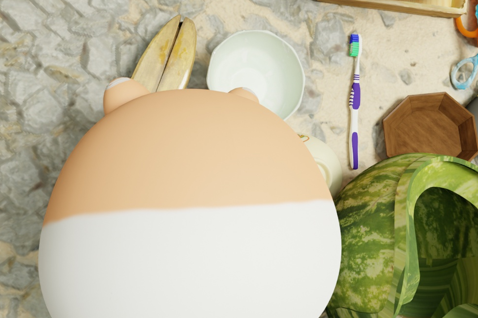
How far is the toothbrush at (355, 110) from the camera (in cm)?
61.6
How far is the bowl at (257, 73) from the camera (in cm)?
54.8
